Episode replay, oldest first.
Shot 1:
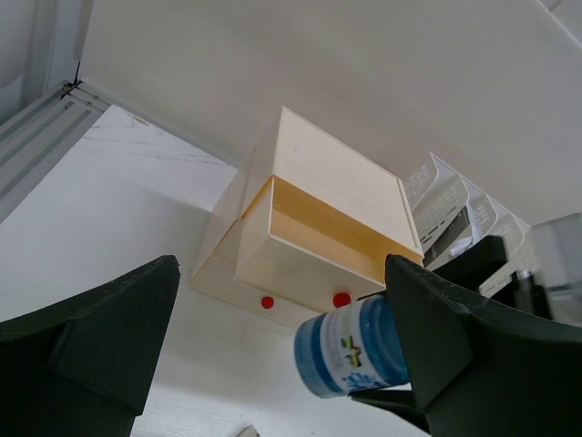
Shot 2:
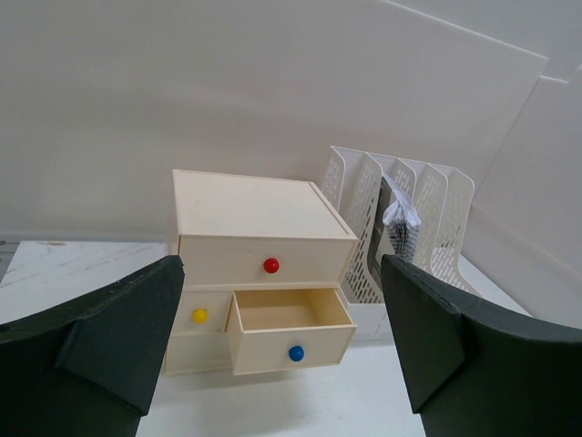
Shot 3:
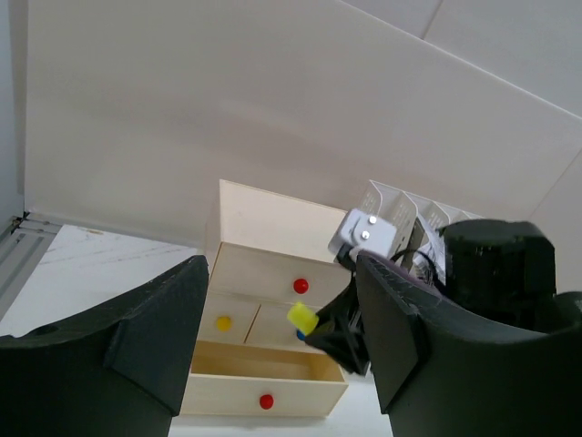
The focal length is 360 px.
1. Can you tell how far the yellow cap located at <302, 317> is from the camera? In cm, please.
~38.4 cm.
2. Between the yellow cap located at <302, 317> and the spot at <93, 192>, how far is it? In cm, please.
~54.2 cm.
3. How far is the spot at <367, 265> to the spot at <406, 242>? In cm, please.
~59.9 cm.
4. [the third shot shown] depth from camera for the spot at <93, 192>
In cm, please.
~70.7 cm.
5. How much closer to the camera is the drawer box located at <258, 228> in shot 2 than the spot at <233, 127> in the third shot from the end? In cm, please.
30.4 cm.
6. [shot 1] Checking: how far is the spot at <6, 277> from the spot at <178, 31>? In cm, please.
~46.5 cm.
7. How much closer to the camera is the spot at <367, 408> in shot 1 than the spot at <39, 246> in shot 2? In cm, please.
10.0 cm.
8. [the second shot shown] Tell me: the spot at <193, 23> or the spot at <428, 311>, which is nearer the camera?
The spot at <428, 311>.
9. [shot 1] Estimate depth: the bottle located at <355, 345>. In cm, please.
~23.9 cm.
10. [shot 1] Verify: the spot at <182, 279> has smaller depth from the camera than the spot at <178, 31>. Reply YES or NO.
YES.
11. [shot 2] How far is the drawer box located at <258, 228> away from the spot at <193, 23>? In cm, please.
~39.3 cm.
